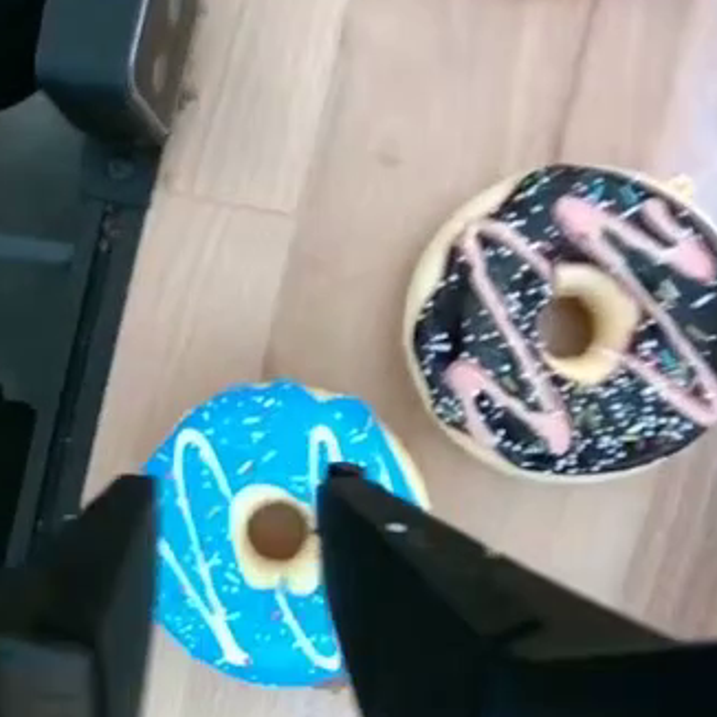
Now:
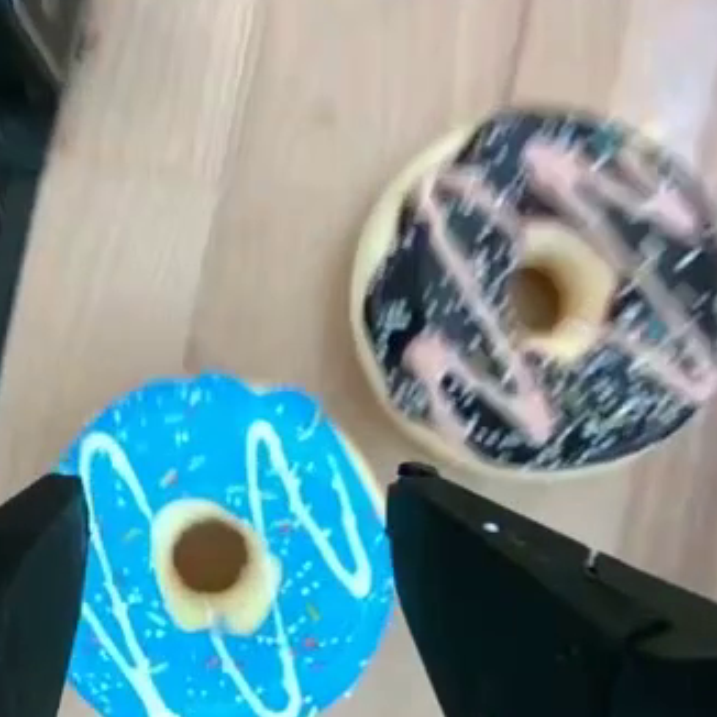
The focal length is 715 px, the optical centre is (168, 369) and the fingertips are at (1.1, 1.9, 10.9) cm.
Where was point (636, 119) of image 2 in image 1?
[679, 164]
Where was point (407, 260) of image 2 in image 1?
[452, 293]
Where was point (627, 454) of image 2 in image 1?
[640, 464]
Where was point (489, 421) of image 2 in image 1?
[515, 432]
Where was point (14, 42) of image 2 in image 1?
[129, 114]
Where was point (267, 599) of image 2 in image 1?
[321, 567]
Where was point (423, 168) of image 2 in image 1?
[470, 215]
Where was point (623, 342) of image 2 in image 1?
[641, 368]
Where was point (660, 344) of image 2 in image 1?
[674, 372]
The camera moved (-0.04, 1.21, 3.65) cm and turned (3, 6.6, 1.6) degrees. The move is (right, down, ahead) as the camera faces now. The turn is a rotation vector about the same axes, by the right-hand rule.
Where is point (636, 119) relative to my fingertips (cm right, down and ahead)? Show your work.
Match in image 1: (679, 164)
Lens distortion: small
With the camera's turn undone = (679, 164) rotated by (-3, -6.6, -1.6) degrees = (553, 205)
Disparity in y = 205 − 119 = 86 px
Pixels from centre = 205 − 369 = -164 px
Depth = (focal length × move down − pixels from centre × move ahead) ÷ disparity = (715 × 1.21 − (-164) × 3.65) ÷ 86 = (865.15 − (-598.6)) ÷ 86 = 1463.75 ÷ 86 = 17.0 cm
Right of the camera ≈ 11.3 cm
Down from the camera ≈ -6.0 cm
From the fingertips = (right, down, depth) − fingertips = (11.3, -6.0, 17.0) − (1.1, 1.9, 10.9) = (10.2, -7.9, 6.1) cm
Is that point where the fingertips would close? no
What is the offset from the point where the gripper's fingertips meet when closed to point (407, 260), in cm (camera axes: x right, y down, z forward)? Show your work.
Match in image 1: (452, 293)
Lens distortion: small
With the camera's turn undone = (452, 293) rotated by (-3, -6.6, -1.6) degrees = (358, 326)
Disparity in y = 326 − 260 = 66 px
Pixels from centre = 326 − 369 = -43 px
Depth = (focal length × move down − pixels from centre × move ahead) ÷ disparity = (715 × 1.21 − (-43) × 3.65) ÷ 66 = (865.15 − (-156.95)) ÷ 66 = 1022.1 ÷ 66 = 15.5 cm
Right of the camera = (x − centre x) × depth ÷ focal length = (407 − 168) × 15.5 ÷ 715 = 5.2 cm
Down from the camera = (y − centre y) × depth ÷ focal length = (260 − 369) × 15.5 ÷ 715 = -2.4 cm
From the fingertips = (right, down, depth) − fingertips = (5.2, -2.4, 15.5) − (1.1, 1.9, 10.9) = (4.1, -4.3, 4.6) cm
Is that point where the fingertips would close? no
